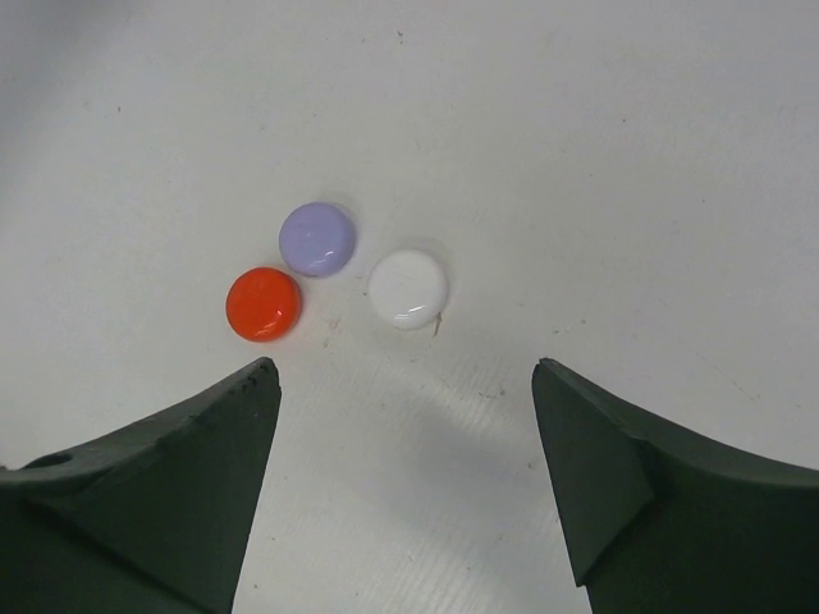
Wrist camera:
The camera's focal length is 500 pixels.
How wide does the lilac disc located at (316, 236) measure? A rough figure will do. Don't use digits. Five centimetres
